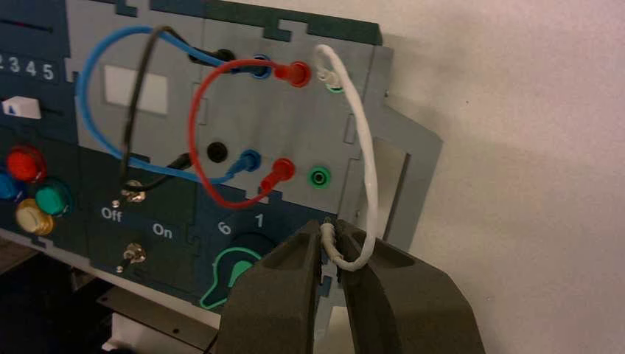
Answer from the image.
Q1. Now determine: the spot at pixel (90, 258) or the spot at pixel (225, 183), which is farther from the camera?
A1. the spot at pixel (90, 258)

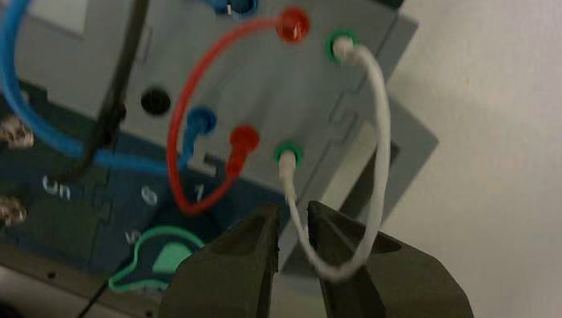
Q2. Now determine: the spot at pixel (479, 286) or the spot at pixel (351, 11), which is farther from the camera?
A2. the spot at pixel (479, 286)

